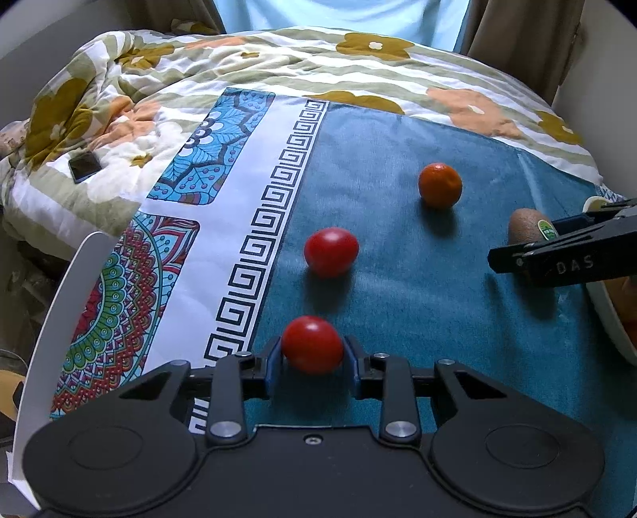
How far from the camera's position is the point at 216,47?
76.1cm

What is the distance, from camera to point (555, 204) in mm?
237

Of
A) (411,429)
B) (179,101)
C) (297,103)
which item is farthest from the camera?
(179,101)

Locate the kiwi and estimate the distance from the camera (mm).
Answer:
(528, 231), 178 mm

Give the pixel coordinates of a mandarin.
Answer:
[440,185]

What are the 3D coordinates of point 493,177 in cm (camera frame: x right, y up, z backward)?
(18.1, 10.0, -24.8)

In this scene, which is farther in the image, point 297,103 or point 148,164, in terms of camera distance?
point 148,164

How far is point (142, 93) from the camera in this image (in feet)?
2.229

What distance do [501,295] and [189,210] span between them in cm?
24.7

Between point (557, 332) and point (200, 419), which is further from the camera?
point (557, 332)

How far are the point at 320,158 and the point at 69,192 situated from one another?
1.987 ft

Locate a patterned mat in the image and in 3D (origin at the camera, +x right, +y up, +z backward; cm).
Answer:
[255,167], at (-5.0, 9.2, -24.0)

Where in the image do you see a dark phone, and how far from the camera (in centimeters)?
(84, 166), 53.3 centimeters

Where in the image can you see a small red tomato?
(313, 345)

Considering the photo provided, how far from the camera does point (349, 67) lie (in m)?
0.729

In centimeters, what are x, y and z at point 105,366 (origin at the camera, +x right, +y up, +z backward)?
(-13.9, -6.0, -15.6)

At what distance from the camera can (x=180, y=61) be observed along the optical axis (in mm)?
731

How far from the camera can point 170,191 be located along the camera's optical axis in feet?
0.740

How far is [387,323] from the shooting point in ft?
0.582

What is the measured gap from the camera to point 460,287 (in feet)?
0.623

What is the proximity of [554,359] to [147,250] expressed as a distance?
0.319 metres

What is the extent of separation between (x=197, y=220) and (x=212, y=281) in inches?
2.23
